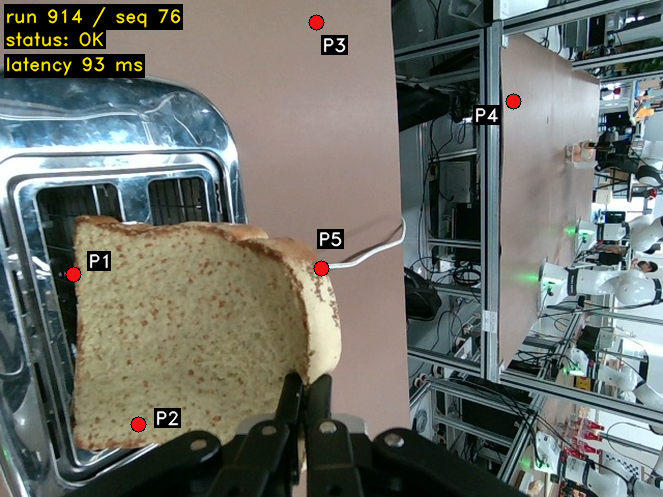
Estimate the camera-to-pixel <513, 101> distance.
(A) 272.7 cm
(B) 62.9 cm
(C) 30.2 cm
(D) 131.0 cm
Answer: D
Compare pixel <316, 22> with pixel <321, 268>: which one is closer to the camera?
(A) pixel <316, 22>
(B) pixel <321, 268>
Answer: B
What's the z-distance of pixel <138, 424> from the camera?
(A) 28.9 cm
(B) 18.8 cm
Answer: B
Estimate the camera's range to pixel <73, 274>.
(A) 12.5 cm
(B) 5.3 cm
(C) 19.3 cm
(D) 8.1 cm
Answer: C
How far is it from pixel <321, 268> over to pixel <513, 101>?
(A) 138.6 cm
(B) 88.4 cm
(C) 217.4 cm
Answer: A
